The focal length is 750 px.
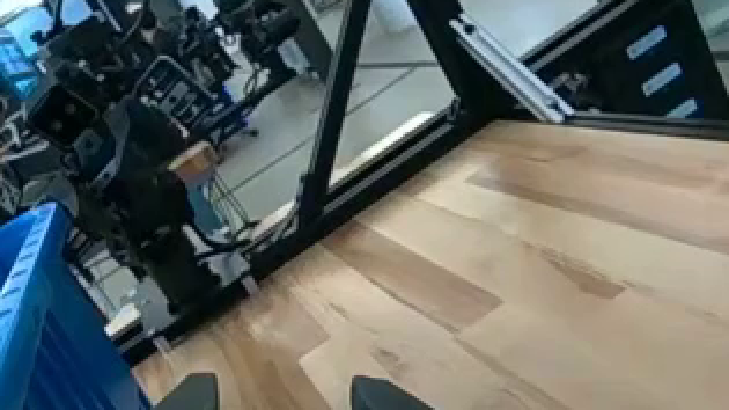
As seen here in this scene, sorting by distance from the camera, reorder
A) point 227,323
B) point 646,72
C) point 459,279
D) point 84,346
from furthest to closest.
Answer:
1. point 646,72
2. point 227,323
3. point 459,279
4. point 84,346

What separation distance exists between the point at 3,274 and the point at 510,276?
35.8cm

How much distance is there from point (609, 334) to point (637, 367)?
0.110 ft

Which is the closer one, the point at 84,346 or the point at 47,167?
the point at 84,346

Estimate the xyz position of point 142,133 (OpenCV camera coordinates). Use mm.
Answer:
(-176, -57, 580)

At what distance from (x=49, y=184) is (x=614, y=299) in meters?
0.458

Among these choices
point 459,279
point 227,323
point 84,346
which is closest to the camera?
point 84,346

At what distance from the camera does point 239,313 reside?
707mm

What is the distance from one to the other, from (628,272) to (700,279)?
1.73 inches

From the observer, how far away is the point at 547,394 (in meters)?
0.403

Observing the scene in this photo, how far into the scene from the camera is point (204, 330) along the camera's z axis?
71.6 cm

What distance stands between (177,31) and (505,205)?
1.001 ft

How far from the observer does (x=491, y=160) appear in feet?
2.359

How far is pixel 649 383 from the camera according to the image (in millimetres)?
380

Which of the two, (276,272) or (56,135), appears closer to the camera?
(56,135)

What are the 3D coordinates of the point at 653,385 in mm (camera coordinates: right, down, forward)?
(135, 87, 377)

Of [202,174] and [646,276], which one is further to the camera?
[202,174]

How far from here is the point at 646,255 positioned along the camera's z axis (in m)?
0.471

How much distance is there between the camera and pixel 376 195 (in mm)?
783

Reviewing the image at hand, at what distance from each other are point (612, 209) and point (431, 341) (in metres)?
0.150

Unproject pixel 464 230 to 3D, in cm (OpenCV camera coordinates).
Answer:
(7.6, 2.2, 62.5)

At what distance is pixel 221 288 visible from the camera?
0.738 metres

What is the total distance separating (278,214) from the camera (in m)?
0.860
